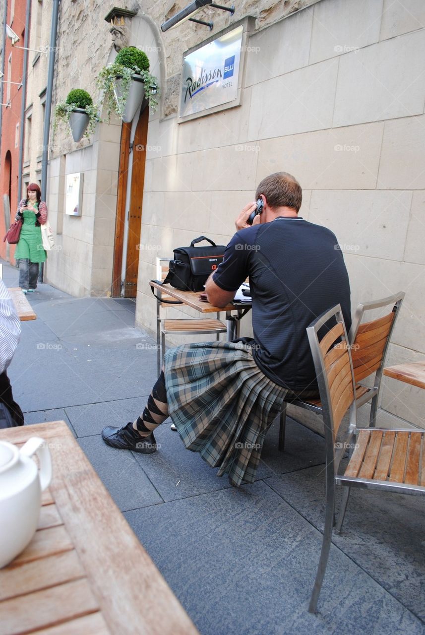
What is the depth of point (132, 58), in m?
5.445
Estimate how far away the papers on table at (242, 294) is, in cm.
280.9
